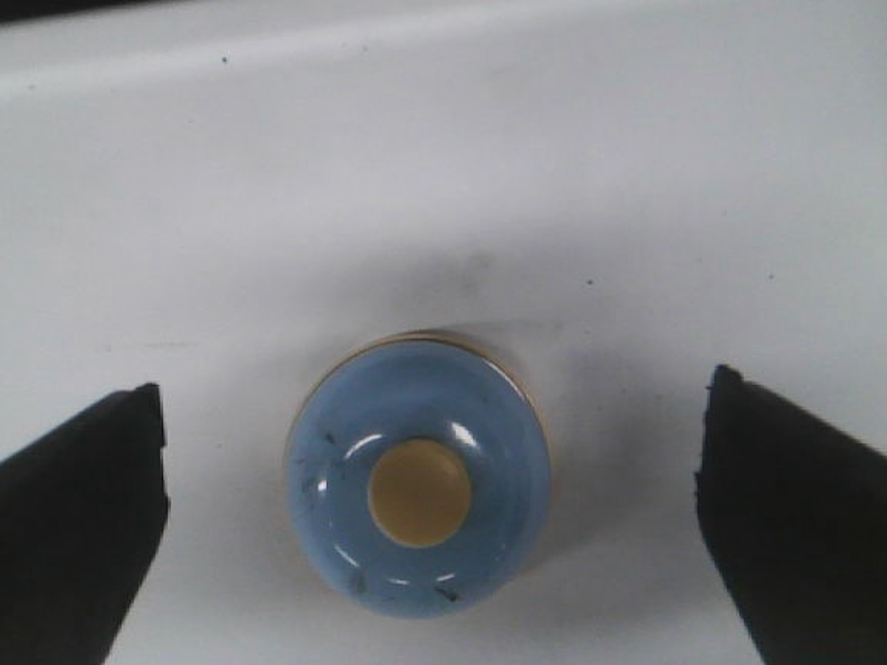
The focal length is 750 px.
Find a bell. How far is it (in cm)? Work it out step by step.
Location: (419, 477)
Edges: (417, 334), (417, 616)
Size in the image = 616 - 334 = 282 px
Real size ≈ 6.0 cm
Distance = focal length × real size / size in the image = 750 × 6.0 / 282 = 16.0 cm
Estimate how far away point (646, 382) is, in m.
0.198
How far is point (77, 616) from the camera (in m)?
0.079
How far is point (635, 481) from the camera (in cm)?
19.4
